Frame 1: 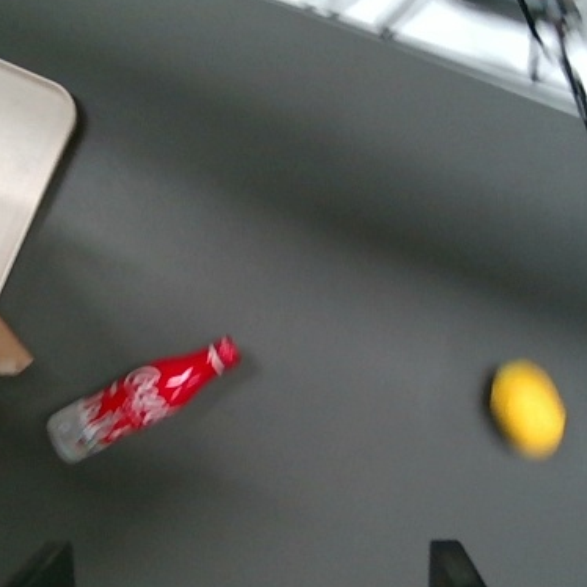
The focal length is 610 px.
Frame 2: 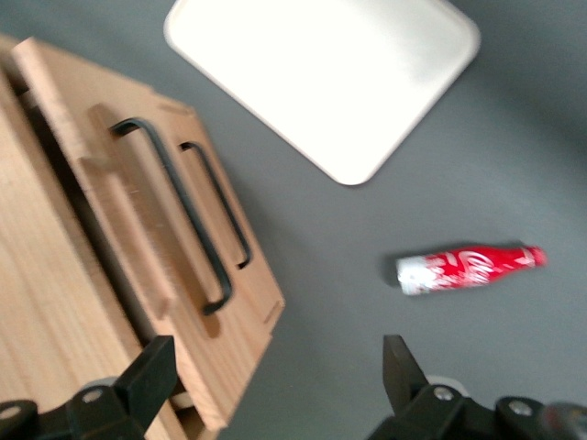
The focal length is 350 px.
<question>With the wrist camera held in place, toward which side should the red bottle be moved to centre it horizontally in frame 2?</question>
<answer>left</answer>
